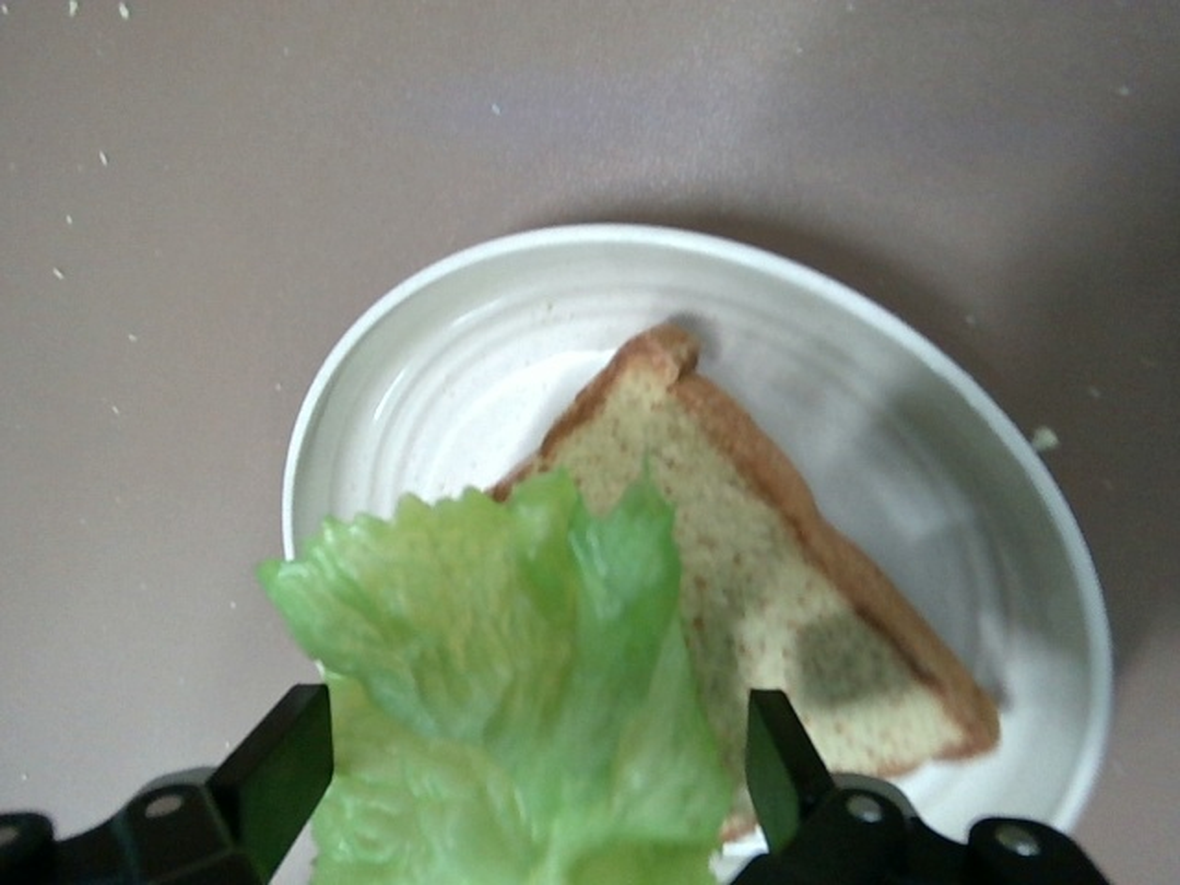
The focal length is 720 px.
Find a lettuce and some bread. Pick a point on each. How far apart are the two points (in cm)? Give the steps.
Lettuce: at (522, 736), depth ≈ 13.8 cm
Bread: at (788, 609), depth ≈ 15.7 cm
Offset across the image ≈ 6.0 cm
Depth offset = 15.7 - 13.8 = 1.9 cm
Distance = √(offset across the image² + depth offset²) = √(6.0² + 1.9²) = 6.3 cm
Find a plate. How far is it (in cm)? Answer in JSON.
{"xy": [445, 386], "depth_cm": 17.9}
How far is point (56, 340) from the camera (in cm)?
25.2
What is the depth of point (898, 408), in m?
0.141
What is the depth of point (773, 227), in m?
0.151
